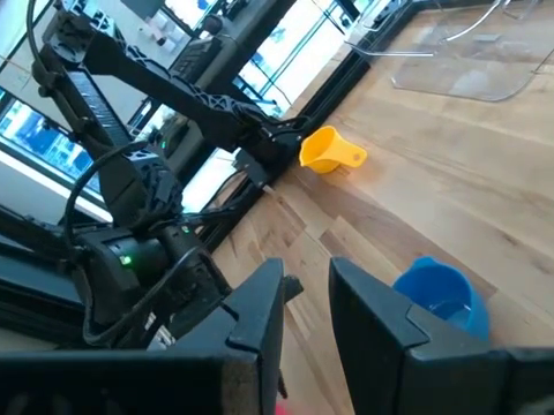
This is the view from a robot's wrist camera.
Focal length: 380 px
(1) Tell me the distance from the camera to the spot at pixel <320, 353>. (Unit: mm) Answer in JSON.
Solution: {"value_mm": 406}
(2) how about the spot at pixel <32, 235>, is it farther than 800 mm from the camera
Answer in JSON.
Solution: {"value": false}
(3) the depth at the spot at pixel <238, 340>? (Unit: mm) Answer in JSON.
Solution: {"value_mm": 61}
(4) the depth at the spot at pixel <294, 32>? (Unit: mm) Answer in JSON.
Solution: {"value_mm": 3139}
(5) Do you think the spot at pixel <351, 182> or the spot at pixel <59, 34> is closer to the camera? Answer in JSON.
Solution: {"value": "spot at pixel <59, 34>"}
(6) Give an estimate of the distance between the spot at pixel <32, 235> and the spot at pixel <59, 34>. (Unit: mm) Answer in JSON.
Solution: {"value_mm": 341}
